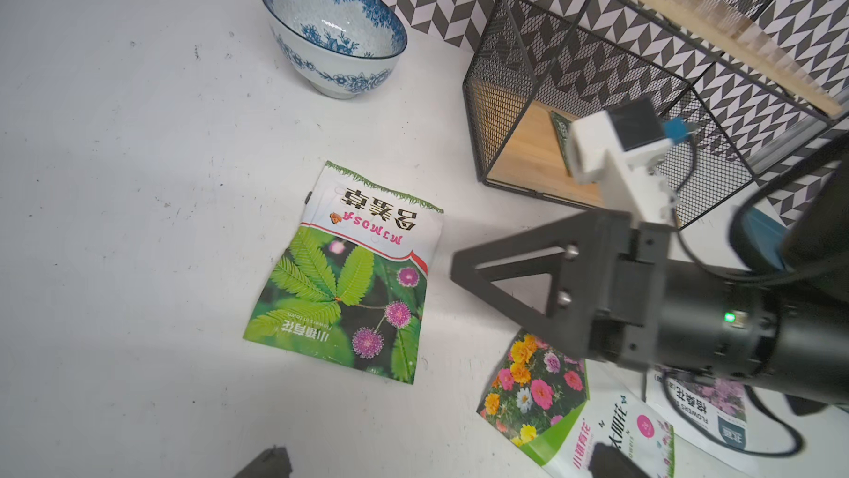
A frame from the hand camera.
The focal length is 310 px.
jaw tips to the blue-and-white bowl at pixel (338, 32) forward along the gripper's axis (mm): 315
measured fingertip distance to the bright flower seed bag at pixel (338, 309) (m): 0.128
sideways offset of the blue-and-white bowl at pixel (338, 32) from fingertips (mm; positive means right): -77
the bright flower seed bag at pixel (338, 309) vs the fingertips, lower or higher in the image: higher
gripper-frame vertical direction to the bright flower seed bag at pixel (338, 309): down
